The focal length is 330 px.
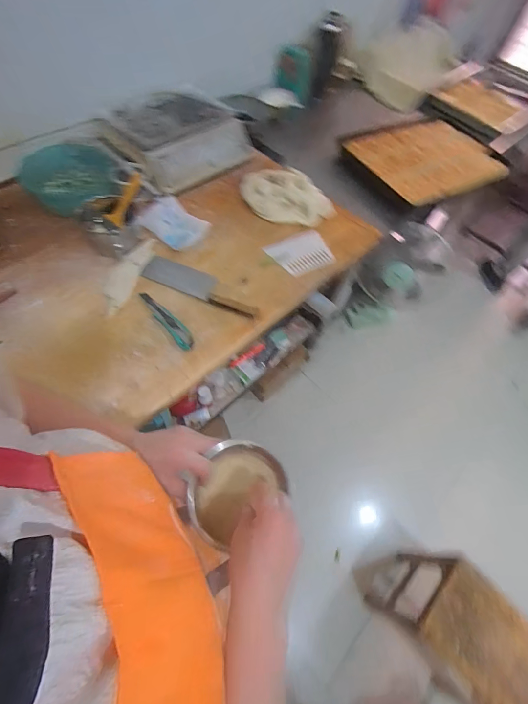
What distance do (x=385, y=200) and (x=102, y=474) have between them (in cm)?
142.9

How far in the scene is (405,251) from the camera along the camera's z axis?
1.412 meters

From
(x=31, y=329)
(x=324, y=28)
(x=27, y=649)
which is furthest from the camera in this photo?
(x=324, y=28)

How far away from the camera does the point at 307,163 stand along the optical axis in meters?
1.275

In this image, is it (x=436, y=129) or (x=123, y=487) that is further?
(x=436, y=129)

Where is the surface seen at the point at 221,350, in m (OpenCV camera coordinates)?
(-0.089, -0.003, 0.695)

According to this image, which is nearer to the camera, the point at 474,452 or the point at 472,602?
the point at 472,602

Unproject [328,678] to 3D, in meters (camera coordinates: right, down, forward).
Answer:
(0.189, 0.962, 0.985)

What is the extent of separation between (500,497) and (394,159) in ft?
6.541

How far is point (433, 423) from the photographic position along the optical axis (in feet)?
7.277

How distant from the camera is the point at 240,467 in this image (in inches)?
18.82

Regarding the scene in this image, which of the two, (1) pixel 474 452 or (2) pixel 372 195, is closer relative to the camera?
(2) pixel 372 195

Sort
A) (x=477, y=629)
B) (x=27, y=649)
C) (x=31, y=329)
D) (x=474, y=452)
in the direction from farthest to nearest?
(x=474, y=452) > (x=477, y=629) > (x=31, y=329) > (x=27, y=649)

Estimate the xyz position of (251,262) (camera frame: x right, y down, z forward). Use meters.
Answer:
(-0.033, -0.225, 0.841)

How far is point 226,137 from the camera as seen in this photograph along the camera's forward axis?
101.1cm

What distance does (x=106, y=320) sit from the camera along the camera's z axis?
0.716 m

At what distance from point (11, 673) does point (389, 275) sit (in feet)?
5.064

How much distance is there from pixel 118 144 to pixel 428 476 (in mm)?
2432

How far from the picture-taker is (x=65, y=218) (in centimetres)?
86.0

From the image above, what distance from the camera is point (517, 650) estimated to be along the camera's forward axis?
0.762 meters

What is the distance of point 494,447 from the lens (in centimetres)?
200.9

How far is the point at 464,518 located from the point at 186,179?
2.412 meters

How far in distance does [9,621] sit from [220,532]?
11.75 inches
